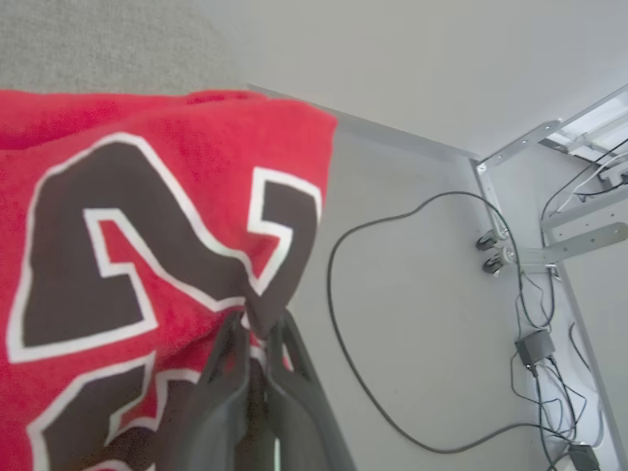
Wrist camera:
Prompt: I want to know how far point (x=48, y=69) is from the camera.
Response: 210mm.

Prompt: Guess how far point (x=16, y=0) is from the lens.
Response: 217mm.

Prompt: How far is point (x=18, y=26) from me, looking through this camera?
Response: 209mm.

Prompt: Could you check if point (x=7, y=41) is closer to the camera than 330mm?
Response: Yes.

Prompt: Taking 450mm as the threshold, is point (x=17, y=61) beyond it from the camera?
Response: No.

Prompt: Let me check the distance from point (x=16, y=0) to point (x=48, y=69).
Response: 57mm.

